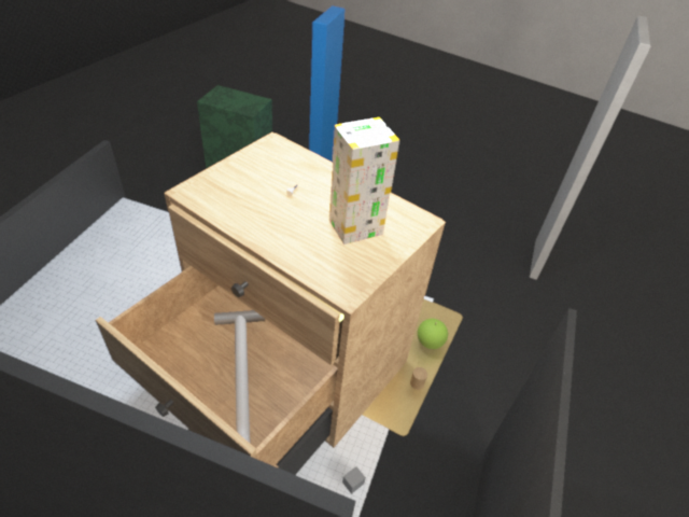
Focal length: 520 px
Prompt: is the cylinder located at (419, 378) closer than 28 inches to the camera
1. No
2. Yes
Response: 1

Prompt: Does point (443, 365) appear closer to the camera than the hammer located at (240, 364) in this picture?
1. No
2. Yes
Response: 1

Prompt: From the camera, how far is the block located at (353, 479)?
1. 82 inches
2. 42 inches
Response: 2

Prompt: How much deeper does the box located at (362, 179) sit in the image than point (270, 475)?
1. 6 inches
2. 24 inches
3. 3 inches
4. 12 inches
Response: 4

